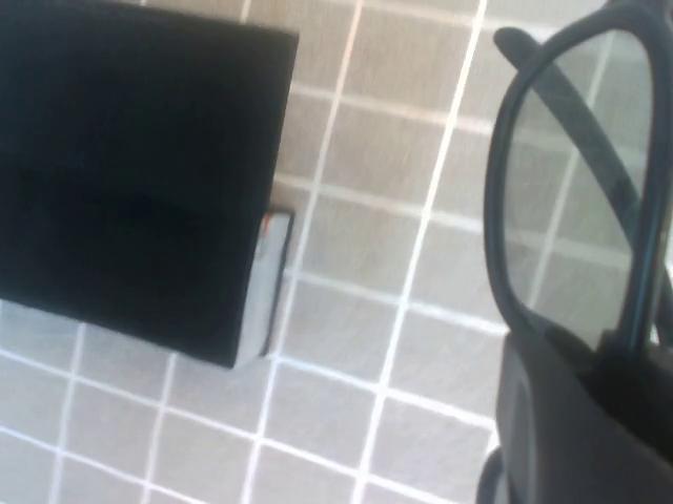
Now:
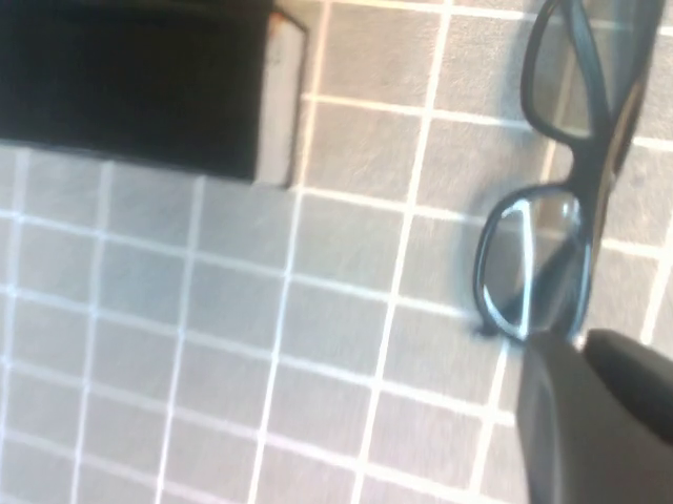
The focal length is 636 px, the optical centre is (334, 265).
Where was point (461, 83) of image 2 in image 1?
[436, 281]
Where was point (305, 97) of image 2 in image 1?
[287, 272]
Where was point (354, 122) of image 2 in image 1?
[333, 302]
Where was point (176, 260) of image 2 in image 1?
[146, 411]
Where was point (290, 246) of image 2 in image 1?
[263, 411]
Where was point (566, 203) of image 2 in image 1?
hidden
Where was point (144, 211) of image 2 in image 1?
[119, 360]
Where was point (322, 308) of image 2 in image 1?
[290, 474]
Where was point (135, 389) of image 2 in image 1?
out of view
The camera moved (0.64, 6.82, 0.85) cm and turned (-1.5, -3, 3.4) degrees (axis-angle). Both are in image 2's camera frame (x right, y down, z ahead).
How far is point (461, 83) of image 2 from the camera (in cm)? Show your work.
Match in image 1: (436, 281)
Lens distortion: small
Corrected for the turn = (436, 281) rotated by (1.5, 3, -3.4) degrees = (471, 257)
Shift in y = 257 - 83 = 174 px
Pixels from centre = 257 - 265 = -8 px
Depth = (focal length * move down - pixels from centre * move ahead) / shift = (636 * 6.82 - (-8) * 0.85) / 174 = (4337.52 - (-6.8)) / 174 = 4344.32 / 174 = 25.0 cm
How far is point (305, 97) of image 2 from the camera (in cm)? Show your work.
Match in image 1: (287, 272)
Lens distortion: small
Corrected for the turn = (287, 272) rotated by (1.5, 3, -3.4) degrees = (320, 257)
Shift in y = 257 - 97 = 160 px
Pixels from centre = 257 - 265 = -8 px
Depth = (focal length * move down - pixels from centre * move ahead) / shift = (636 * 6.82 - (-8) * 0.85) / 160 = (4337.52 - (-6.8)) / 160 = 4344.32 / 160 = 27.2 cm
